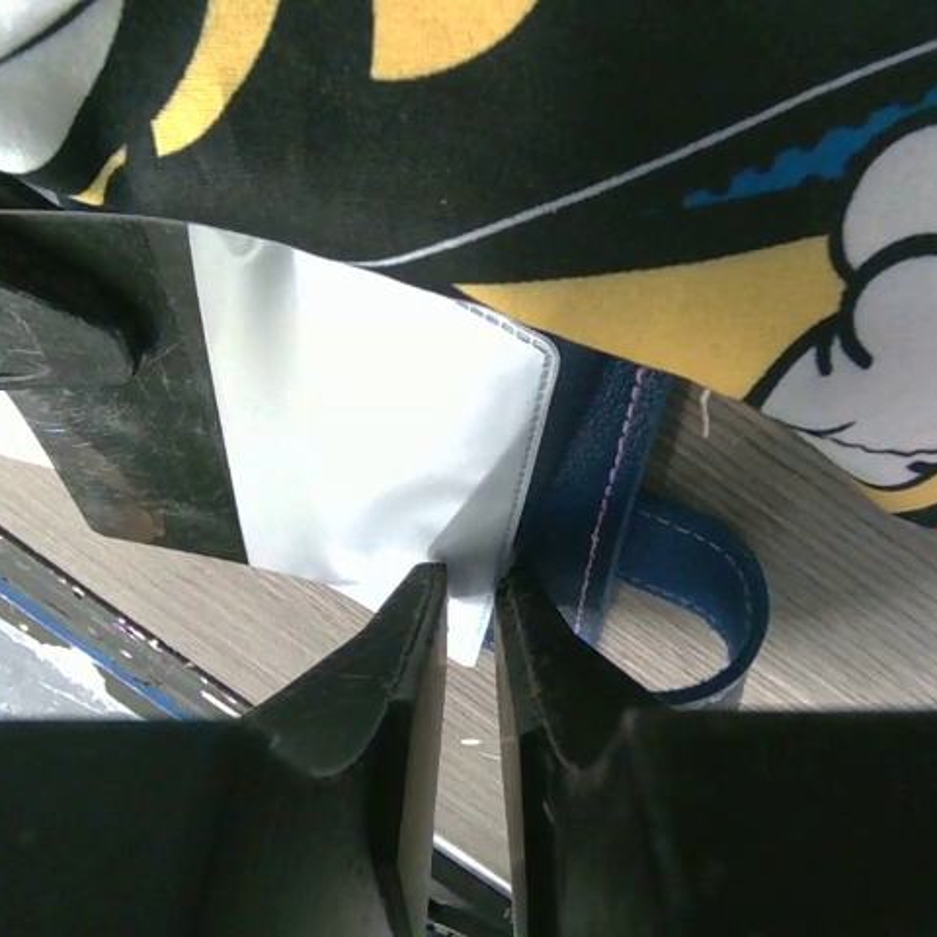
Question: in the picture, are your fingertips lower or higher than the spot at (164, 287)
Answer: lower

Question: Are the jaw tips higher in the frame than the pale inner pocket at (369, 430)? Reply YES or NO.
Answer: NO

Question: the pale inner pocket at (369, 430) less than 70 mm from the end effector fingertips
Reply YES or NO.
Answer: YES

